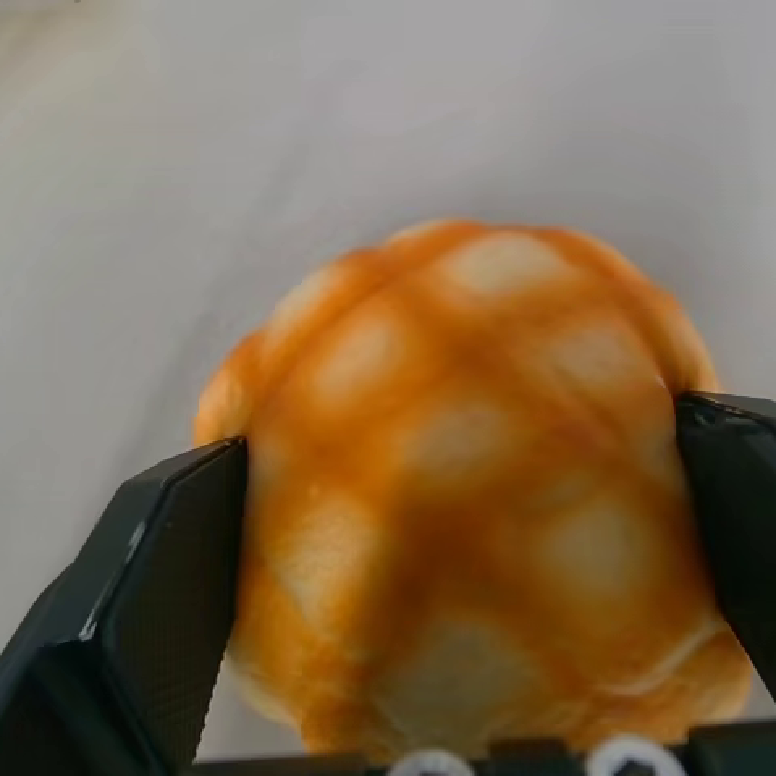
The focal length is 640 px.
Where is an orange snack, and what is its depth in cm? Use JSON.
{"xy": [479, 485], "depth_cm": 7.6}
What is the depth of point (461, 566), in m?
0.074
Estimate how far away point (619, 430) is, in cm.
8.1
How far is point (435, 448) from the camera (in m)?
0.077
